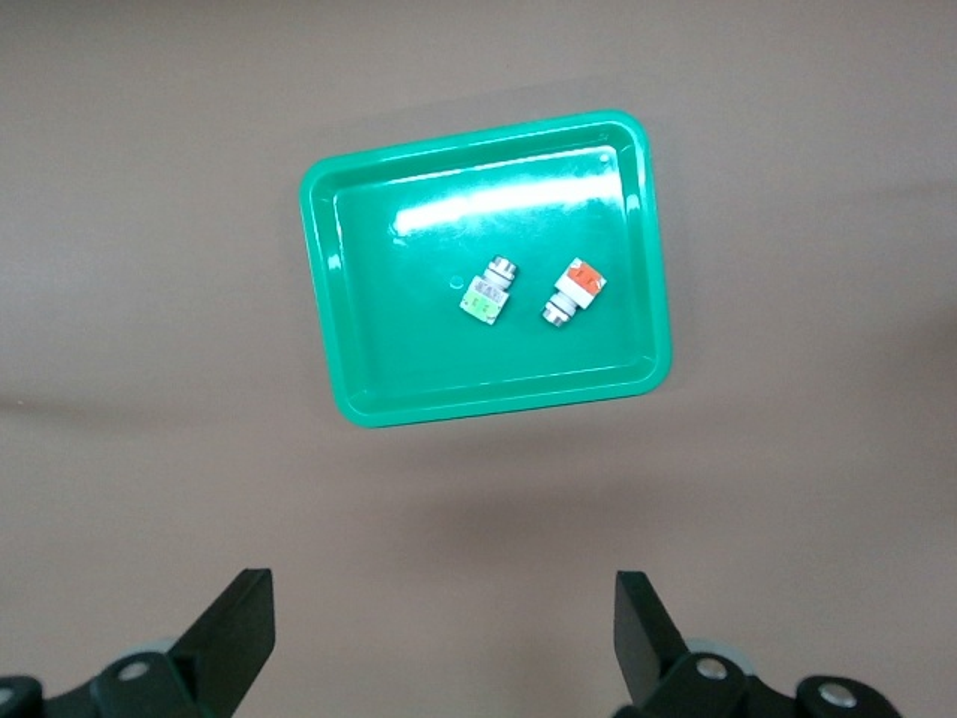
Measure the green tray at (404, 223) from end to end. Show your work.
True size ≈ 32.8 cm
Edge pixels: (316, 293), (659, 247)
Apparent size = √((659 - 316)² + (293 - 247)²) = 346 px
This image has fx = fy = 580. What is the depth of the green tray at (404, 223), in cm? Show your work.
Distance from the camera = focal length × true size / apparent size = 580 × 32.8 / 346 = 55.0 cm
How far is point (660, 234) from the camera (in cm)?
55.5
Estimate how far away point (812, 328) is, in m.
0.554
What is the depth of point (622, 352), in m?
0.572
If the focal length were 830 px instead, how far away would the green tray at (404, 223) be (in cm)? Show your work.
Distance from the camera = focal length × true size / apparent size = 830 × 32.8 / 346 = 78.7 cm
